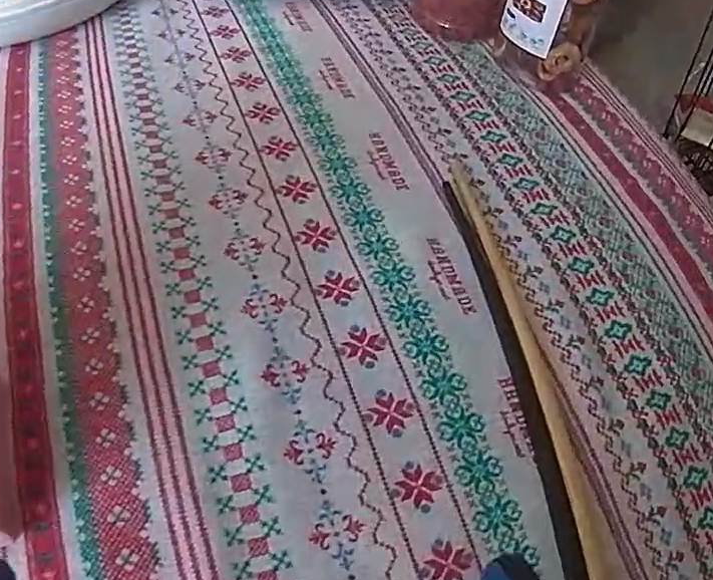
* **range to the surface at (444, 326):** 239 millimetres.
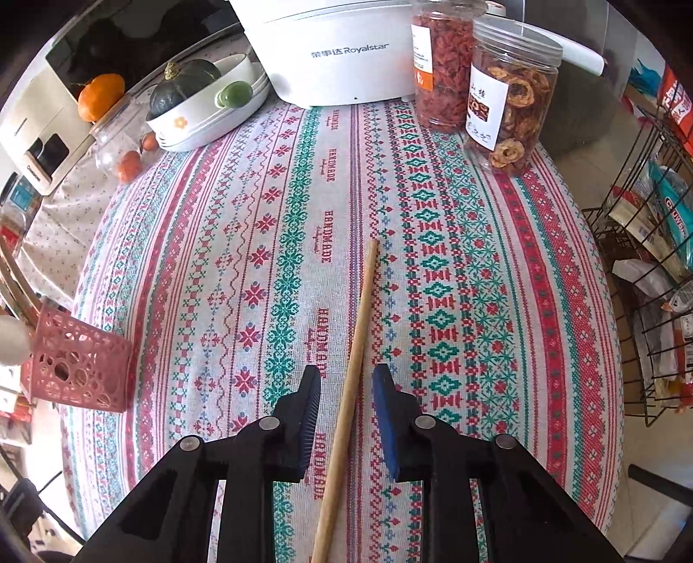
* **range to the surface at (402, 198):** 170 millimetres.
